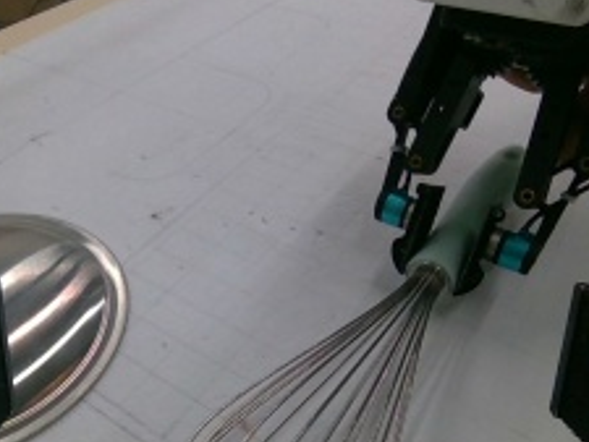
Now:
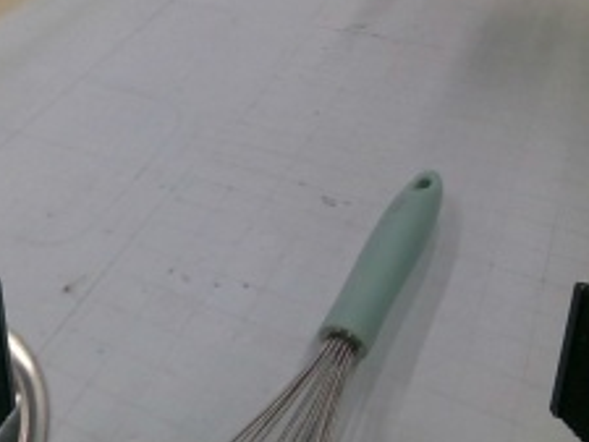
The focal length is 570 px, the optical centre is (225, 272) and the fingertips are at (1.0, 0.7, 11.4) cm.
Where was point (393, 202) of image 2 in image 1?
[480, 168]
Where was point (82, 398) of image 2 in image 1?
[160, 302]
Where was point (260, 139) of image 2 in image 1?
[343, 119]
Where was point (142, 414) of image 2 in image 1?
[215, 321]
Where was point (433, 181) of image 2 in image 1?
[517, 155]
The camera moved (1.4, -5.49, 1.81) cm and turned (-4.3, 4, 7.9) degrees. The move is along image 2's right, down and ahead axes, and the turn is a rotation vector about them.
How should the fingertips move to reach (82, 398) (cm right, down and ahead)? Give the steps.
In image 1: (160, 302)
Lens distortion: small
Corrected for the turn = (160, 302) rotated by (4.3, -4, -7.9) degrees = (121, 271)
Shift in y = 271 - 398 = -127 px
Pixels from centre = 271 - 272 = -1 px
Depth = (focal length × move down - pixels from centre × move ahead) / shift = (570 × (-5.49) - (-1) × 1.81) / (-127) = (-3129.3 - (-1.81)) / (-127) = -3127.49 / (-127) = 24.6 cm
Right of the camera = (x - centre x) × depth / focal length = (82 - 225) × 24.6 / 570 = -6.2 cm
Down from the camera = (y - centre y) × depth / focal length = (398 - 272) × 24.6 / 570 = 5.4 cm
From the fingertips = (right, down, depth) - fingertips = (-6.2, 5.4, 24.6) - (1.0, 0.7, 11.4) = (-7.2, 4.7, 13.2) cm
If I closed now, would that point be between the fingertips? no
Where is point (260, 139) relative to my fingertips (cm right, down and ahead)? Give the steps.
In image 1: (343, 119)
Lens distortion: small
Corrected for the turn = (343, 119) rotated by (4.3, -4, -7.9) degrees = (279, 62)
Shift in y = 62 - 139 = -77 px
Pixels from centre = 62 - 272 = -210 px
Depth = (focal length × move down - pixels from centre × move ahead) / shift = (570 × (-5.49) - (-210) × 1.81) / (-77) = (-3129.3 - (-380.1)) / (-77) = -2749.2 / (-77) = 35.7 cm
Right of the camera = (x - centre x) × depth / focal length = (260 - 225) × 35.7 / 570 = 2.2 cm
Down from the camera = (y - centre y) × depth / focal length = (139 - 272) × 35.7 / 570 = -8.3 cm
From the fingertips = (right, down, depth) - fingertips = (2.2, -8.3, 35.7) - (1.0, 0.7, 11.4) = (1.2, -9.0, 24.3) cm
If I closed now, would that point be between the fingertips? no
